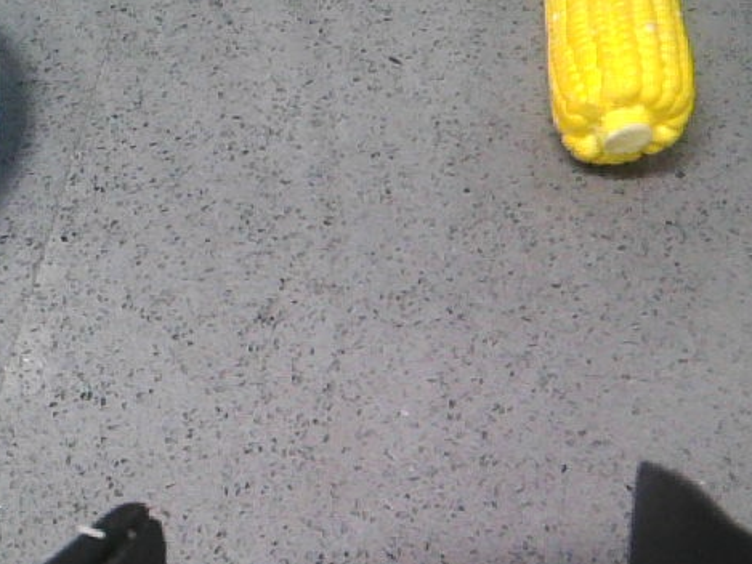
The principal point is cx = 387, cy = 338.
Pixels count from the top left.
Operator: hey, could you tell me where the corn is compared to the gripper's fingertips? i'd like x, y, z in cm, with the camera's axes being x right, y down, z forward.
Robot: [7.8, -11.8, 15.7]
